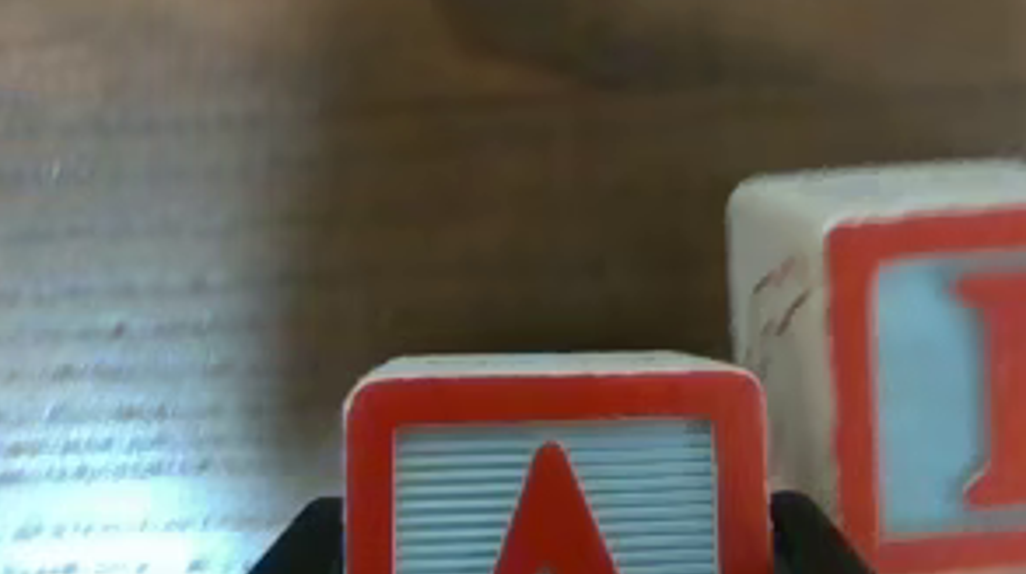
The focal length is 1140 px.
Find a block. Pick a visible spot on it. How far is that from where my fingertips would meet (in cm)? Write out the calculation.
Where the fingertips would meet: at (540, 556), depth: about 9.5 cm
Block: at (562, 558), depth: about 7.6 cm
Ahead = object depth - fingertip depth = 7.6 - 9.5 = -1.9 cm
Right of the fingertips: about 0.2 cm
Down from the fingertips: about -0.7 cm
Total distance = sqrt(ahead^2 + right^2 + down^2) = sqrt((-1.9)^2 + 0.2^2 + (-0.7)^2) = 2.0 cm
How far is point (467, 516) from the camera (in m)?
0.08
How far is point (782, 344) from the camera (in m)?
0.10
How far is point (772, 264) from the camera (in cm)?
10.2
